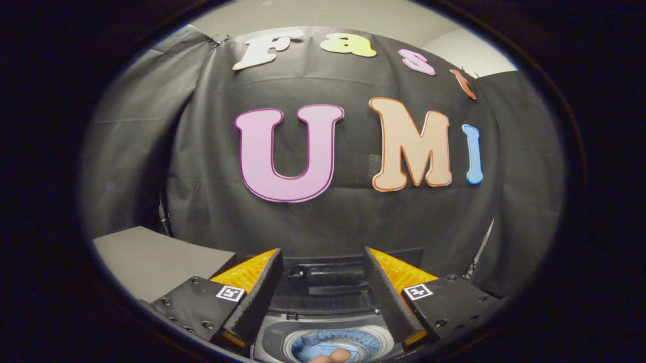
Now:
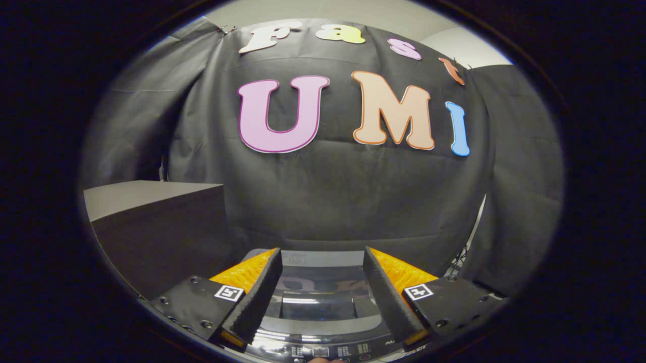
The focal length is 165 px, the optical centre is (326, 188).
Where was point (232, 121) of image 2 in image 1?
[232, 158]
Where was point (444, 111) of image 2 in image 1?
[461, 136]
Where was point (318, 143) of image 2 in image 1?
[333, 191]
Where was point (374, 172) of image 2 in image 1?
[392, 216]
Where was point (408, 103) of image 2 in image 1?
[429, 134]
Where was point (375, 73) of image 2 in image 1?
[394, 99]
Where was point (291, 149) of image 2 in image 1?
[303, 198]
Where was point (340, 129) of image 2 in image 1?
[357, 173]
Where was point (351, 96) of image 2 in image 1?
[368, 130]
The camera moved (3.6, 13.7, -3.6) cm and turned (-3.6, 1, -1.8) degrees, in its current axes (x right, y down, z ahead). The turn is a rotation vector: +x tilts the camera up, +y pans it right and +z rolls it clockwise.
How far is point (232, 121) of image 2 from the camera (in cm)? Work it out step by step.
Same point in image 1: (232, 158)
Lens distortion: too large to triangulate
Depth ≈ 47.3 cm
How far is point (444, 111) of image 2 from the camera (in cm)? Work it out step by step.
Same point in image 1: (461, 136)
Lens distortion: too large to triangulate
Depth ≈ 50.2 cm
